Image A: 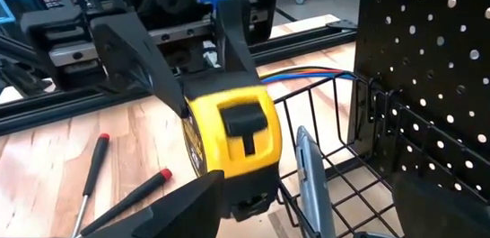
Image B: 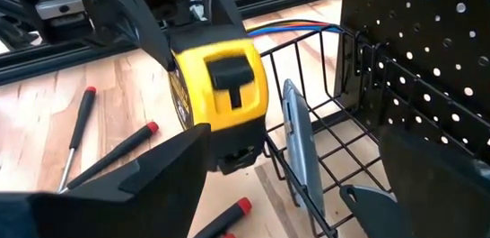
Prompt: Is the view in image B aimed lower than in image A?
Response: yes

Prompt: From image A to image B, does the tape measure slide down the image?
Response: no

